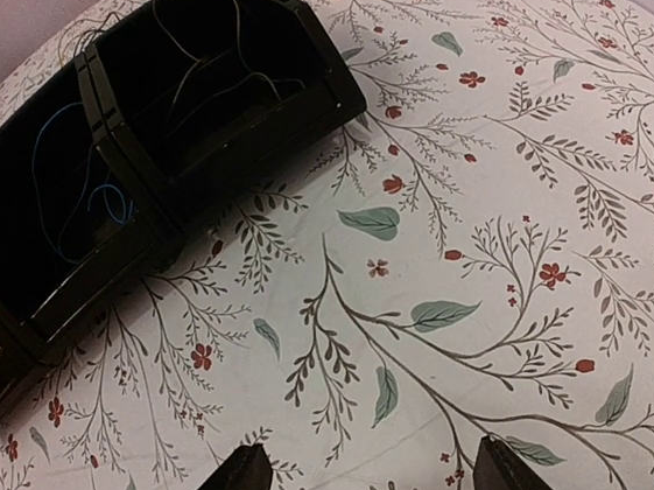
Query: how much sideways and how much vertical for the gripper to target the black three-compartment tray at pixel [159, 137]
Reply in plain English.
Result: In the plane at right angles to the fingers, the tool must move to align with the black three-compartment tray at pixel [159, 137] by 151 mm to the left and 60 mm up.
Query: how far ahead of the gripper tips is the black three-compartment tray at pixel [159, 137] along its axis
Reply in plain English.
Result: Along the gripper's pointing direction, the black three-compartment tray at pixel [159, 137] lies ahead of the fingertips by 208 mm.
